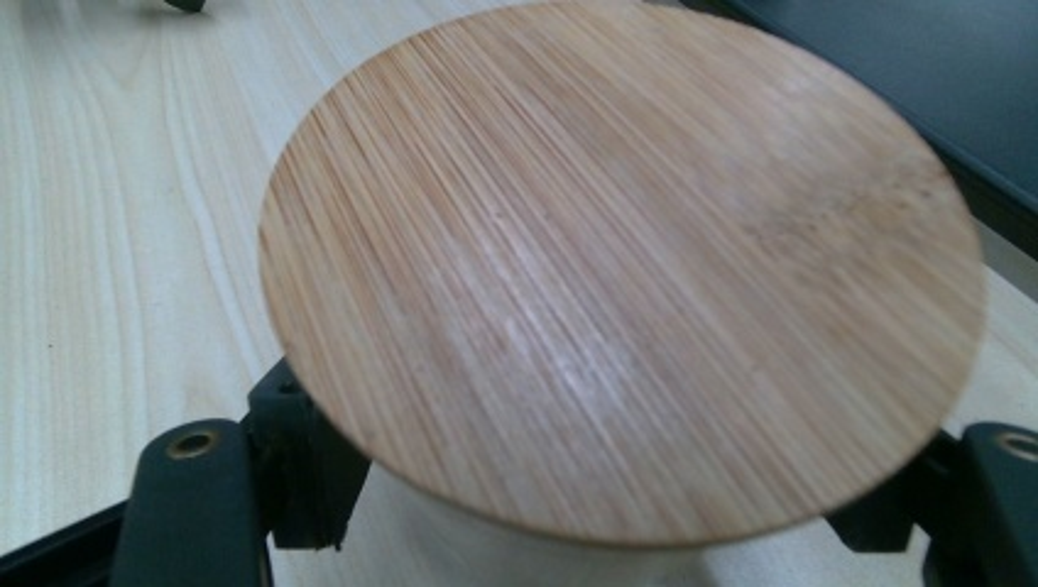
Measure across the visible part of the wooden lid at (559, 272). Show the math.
Real size ≈ 8.5 cm
Opposite edges: (261, 261), (983, 289)
Size in pixels = √((983 - 261)² + (289 - 261)²) = 723 px
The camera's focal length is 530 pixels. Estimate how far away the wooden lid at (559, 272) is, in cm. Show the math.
Distance = focal length × real size / size in pixels = 530 × 8.5 / 723 = 6.2 cm
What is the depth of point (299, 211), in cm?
6.8
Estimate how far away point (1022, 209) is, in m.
0.15
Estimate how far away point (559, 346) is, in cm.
5.8
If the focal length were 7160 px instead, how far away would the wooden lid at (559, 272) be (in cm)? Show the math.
Distance = focal length × real size / size in pixels = 7160 × 8.5 / 723 = 84.2 cm
